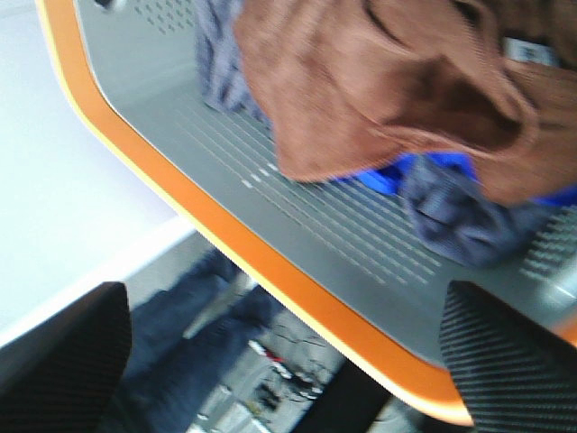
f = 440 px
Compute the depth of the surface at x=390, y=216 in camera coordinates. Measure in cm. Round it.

35 centimetres

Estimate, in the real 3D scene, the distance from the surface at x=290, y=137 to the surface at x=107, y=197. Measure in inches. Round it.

8 inches

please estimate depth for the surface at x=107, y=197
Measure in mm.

410 millimetres

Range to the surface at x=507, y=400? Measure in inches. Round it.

4 inches

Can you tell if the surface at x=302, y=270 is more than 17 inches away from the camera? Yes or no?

No

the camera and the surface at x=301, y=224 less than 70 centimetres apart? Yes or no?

Yes

